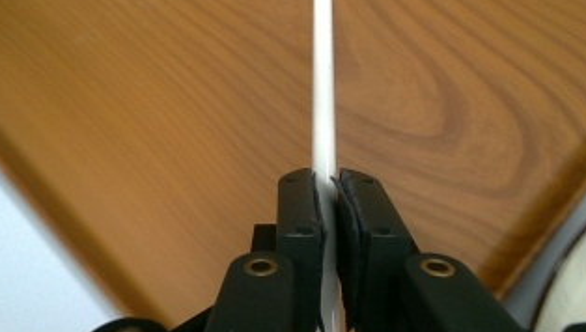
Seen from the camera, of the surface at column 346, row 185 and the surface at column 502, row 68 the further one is the surface at column 502, row 68.
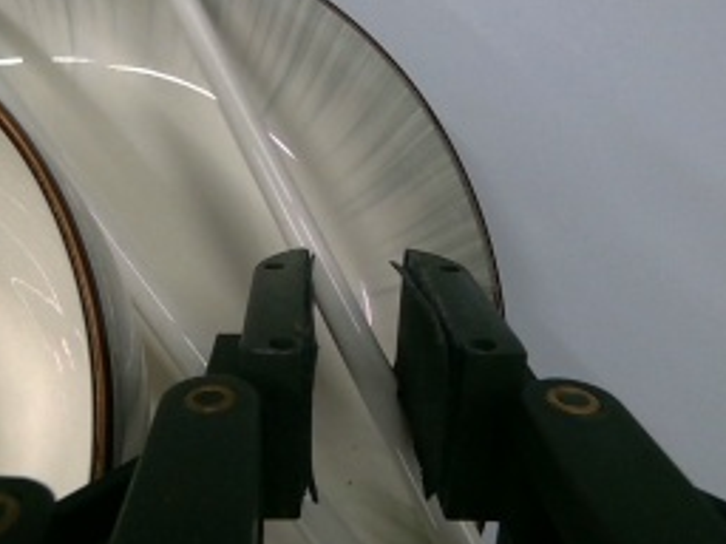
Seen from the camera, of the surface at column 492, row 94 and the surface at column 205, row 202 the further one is the surface at column 492, row 94.
